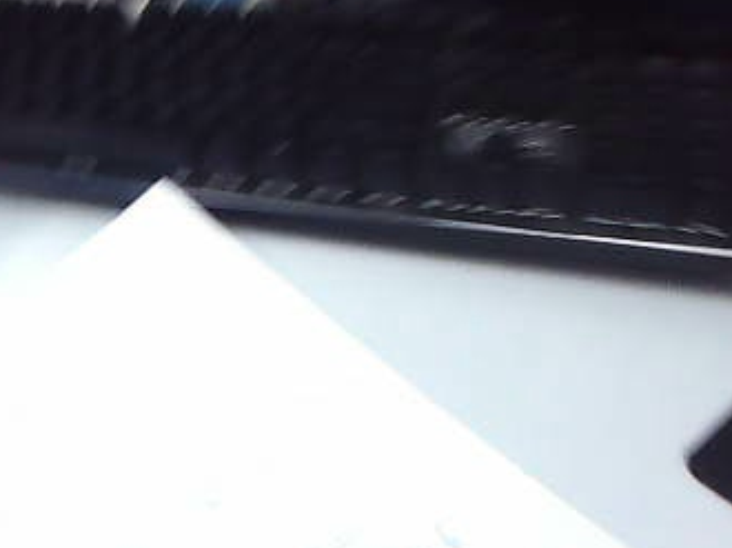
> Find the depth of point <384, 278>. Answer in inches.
About 16.8 in
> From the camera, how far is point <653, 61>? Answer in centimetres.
About 45.1 cm
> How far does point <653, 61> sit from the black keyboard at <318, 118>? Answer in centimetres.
About 14.9 cm
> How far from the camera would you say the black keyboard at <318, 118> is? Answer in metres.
About 0.440 m
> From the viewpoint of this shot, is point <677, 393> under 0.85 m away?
Yes
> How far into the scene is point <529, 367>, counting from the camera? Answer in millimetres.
About 390 mm
